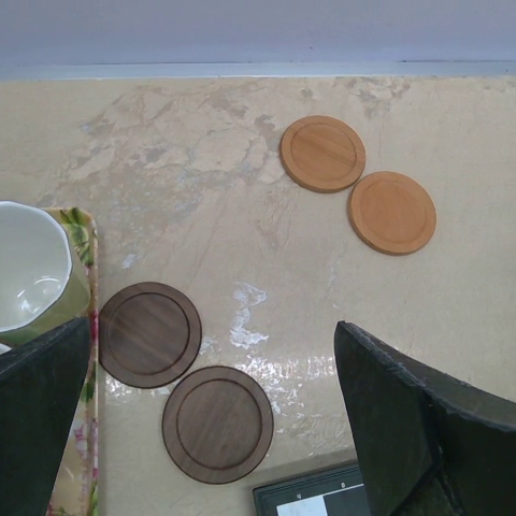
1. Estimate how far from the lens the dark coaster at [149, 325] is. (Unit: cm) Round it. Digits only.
36
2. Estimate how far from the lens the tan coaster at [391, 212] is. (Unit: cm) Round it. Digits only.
42
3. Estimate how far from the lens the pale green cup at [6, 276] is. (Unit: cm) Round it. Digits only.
32
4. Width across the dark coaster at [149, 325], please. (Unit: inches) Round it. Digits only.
3
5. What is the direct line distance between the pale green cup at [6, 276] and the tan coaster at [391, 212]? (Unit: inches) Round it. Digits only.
14
